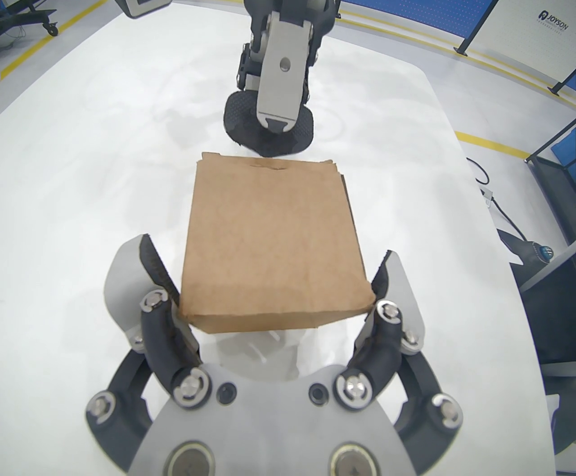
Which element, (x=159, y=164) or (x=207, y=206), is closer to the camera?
(x=207, y=206)

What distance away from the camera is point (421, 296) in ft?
0.619

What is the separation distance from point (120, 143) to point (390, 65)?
50.3cm

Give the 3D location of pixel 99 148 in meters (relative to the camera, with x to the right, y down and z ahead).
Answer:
(-0.172, -0.090, 0.200)

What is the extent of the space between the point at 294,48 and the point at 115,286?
130mm

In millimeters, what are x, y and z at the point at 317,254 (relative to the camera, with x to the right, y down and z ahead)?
(19, 6, 97)

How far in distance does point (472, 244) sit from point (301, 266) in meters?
0.249

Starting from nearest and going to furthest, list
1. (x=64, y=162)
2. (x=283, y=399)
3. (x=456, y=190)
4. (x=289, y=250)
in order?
(x=283, y=399) → (x=289, y=250) → (x=64, y=162) → (x=456, y=190)

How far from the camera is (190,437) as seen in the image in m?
0.049

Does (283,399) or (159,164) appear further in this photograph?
(159,164)

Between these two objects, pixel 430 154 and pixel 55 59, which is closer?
pixel 430 154

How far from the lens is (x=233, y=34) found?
35.0 centimetres

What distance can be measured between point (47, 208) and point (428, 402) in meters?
0.270

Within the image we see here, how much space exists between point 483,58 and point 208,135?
3711 millimetres

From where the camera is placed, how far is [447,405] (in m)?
0.060

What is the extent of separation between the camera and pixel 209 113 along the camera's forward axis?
0.248 m

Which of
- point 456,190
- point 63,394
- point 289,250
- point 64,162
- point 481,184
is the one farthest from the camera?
point 481,184

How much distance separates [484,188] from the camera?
3.727 feet

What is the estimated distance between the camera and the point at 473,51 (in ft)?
7.144

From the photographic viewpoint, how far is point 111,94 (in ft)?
0.779

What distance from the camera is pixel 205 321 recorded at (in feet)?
0.287

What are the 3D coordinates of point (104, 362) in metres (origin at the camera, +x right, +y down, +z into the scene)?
(-0.108, 0.076, 0.130)

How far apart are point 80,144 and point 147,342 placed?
0.786 ft
